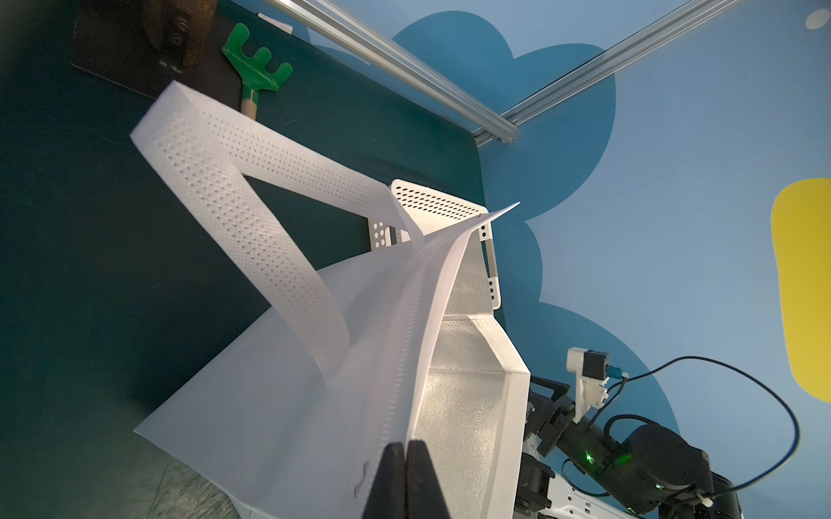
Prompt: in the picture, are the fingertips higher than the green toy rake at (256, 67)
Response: no

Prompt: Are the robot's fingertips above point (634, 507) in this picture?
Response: yes

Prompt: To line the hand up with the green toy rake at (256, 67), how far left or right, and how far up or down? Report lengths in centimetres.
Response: 19.4 left, 14.3 up

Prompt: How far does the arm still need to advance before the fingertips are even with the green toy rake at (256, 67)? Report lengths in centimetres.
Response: 37.8

